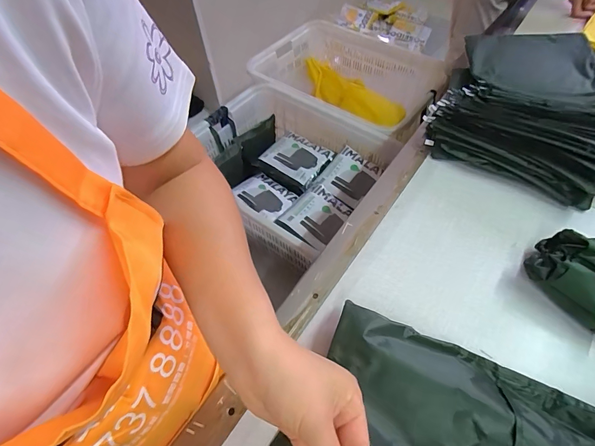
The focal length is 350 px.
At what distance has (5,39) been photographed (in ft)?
0.506

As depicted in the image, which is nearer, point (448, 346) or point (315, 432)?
point (315, 432)

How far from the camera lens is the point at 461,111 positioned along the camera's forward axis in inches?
25.44

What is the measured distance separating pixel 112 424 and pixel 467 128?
0.667 m

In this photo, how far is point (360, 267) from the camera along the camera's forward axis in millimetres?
539

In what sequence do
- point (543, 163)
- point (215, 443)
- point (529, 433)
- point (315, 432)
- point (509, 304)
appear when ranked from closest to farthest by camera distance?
point (315, 432)
point (529, 433)
point (215, 443)
point (509, 304)
point (543, 163)

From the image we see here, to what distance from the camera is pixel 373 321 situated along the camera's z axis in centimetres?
43.0

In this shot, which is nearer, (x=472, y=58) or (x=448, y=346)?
(x=448, y=346)

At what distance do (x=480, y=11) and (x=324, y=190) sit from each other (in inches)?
32.51

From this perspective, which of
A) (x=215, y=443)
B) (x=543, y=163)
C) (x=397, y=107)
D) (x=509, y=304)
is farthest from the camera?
(x=397, y=107)

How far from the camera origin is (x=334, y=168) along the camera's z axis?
135.3 centimetres

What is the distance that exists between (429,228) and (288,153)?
3.155 feet

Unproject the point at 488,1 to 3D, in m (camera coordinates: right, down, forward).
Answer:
(0.663, -0.767, 1.196)

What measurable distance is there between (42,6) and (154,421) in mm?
340

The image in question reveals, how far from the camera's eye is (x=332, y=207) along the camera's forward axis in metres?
1.245

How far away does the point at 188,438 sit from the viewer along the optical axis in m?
0.416

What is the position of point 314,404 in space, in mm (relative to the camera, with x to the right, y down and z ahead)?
(12, 120, 235)

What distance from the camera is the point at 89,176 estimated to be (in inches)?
7.77

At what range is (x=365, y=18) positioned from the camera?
7.081 feet

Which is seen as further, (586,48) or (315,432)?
(586,48)

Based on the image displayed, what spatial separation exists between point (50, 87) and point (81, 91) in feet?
0.057

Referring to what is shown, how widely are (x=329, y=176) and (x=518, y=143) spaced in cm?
78.5

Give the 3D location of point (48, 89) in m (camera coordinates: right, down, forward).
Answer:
(-0.117, -0.064, 0.173)
